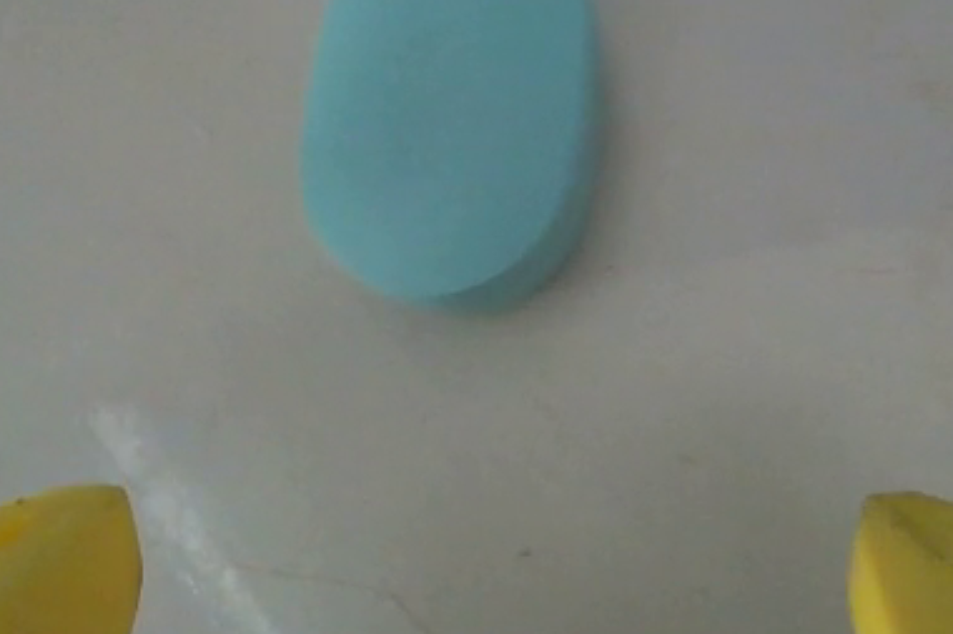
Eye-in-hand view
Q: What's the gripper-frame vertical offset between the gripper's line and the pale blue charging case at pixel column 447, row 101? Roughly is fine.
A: Move 2 centimetres up.
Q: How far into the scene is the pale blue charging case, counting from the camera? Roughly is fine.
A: 14 centimetres, roughly.
